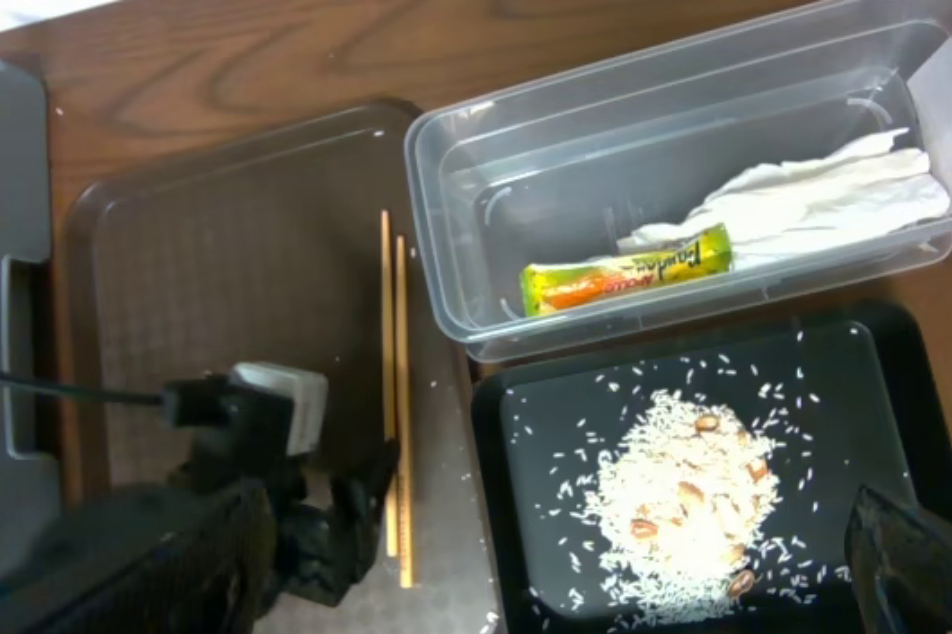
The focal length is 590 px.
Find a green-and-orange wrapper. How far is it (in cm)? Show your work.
Position in the image: (559, 286)
Opposite edges: (523, 292), (730, 248)
Size in the image = √((730 − 523)² + (292 − 248)²) = 212 px
Physical size ≈ 13.2 cm
Depth = focal length × physical size / size in the image = 590 × 13.2 / 212 = 36.7 cm
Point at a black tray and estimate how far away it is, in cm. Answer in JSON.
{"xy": [877, 446], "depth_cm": 35.9}
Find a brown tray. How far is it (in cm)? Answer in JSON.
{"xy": [223, 243], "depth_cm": 44.0}
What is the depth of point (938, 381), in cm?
36.1
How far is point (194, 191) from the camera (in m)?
0.449
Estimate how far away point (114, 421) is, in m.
0.432
